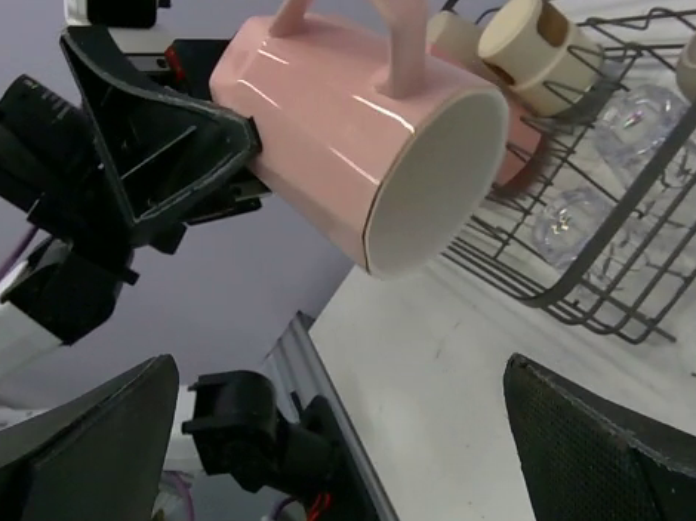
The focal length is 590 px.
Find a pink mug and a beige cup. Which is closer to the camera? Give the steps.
Pink mug: at (384, 136), depth ~ 19.4 cm
Beige cup: at (548, 62), depth ~ 47.4 cm
Compare the depths: 19.4 < 47.4
Closer to the camera: pink mug
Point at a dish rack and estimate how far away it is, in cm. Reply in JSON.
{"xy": [661, 273], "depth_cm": 34.9}
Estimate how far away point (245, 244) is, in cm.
76.9
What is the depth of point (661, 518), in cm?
7.4
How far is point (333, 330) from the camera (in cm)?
72.4
